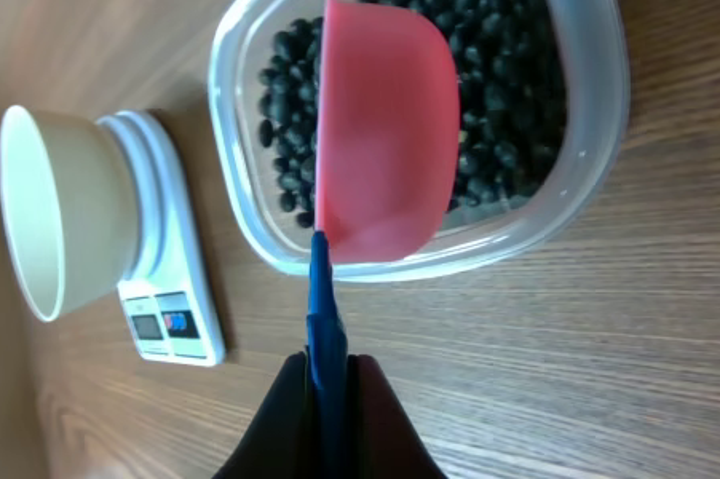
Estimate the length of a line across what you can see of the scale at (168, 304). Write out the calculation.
Physical size ≈ 21.3 cm
Opposite edges: (122, 113), (181, 363)
Apparent size = √((181 - 122)² + (363 - 113)²) = 257 px
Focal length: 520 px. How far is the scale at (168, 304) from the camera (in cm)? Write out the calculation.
Depth = focal length · physical size / apparent size = 520 · 21.3 / 257 = 43.1 cm
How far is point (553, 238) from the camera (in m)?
0.200
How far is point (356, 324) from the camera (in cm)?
29.0
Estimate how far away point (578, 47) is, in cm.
11.6
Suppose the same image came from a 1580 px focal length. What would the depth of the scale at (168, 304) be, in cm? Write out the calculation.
Depth = focal length · physical size / apparent size = 1580 · 21.3 / 257 = 130.9 cm
